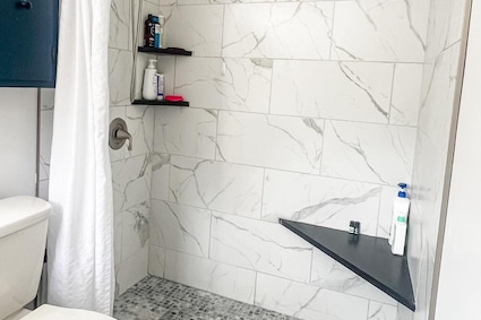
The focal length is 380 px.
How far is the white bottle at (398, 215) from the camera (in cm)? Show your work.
Endpoints: (403, 183), (396, 255)
Real span ≈ 33.1 cm
Span in the image = √((403 − 396)² + (255 − 183)²) = 72 px
Depth = focal length × real span ÷ span in the image = 380 × 33.1 ÷ 72 = 174.7 cm
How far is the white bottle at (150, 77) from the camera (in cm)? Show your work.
Endpoints: (150, 58), (149, 101)
Real span ≈ 24.1 cm
Span in the image = √((150 − 149)² + (101 − 58)²) = 43 px
Depth = focal length × real span ÷ span in the image = 380 × 24.1 ÷ 43 = 213.0 cm
